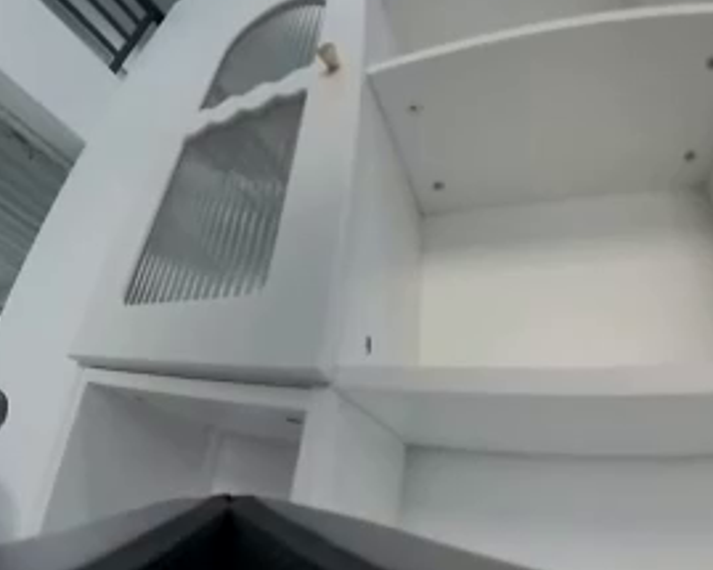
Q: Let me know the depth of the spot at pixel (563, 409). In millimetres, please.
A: 229 mm
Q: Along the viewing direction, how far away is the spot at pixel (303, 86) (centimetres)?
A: 40.0 cm
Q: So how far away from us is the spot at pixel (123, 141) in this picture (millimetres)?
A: 1235 mm
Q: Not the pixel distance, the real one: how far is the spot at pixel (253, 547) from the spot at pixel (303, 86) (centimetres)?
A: 41.9 cm
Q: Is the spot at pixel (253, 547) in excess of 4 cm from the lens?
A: yes
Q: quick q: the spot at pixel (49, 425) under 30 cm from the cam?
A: no
